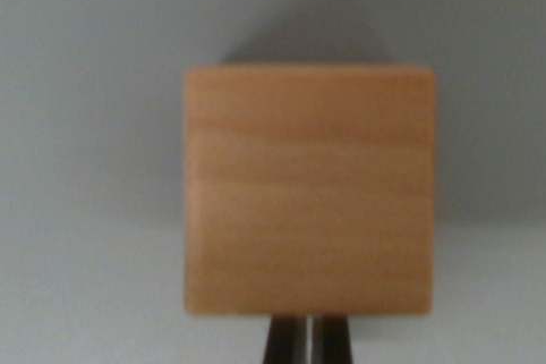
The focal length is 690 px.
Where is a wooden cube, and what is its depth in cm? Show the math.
Location: (310, 157)
Opposite edges: (309, 65), (309, 313)
Span in the image = 313 - 65 = 248 px
True span ≈ 4.2 cm
Distance from the camera = focal length × true span / span in the image = 690 × 4.2 / 248 = 11.7 cm
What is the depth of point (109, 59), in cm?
15.6
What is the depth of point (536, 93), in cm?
15.9
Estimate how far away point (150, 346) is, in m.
0.16
